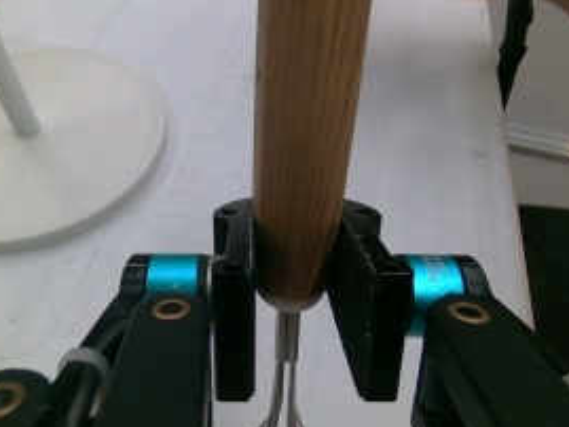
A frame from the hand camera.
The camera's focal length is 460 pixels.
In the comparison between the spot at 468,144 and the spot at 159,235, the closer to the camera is the spot at 159,235.
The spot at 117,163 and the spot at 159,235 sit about 6.6 centimetres from each other.
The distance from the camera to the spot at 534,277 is 37.5 centimetres.
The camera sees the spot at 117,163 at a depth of 32.0 centimetres.
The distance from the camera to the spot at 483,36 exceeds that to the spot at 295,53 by 39.2 centimetres.
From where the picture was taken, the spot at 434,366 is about 7.0 centimetres away.
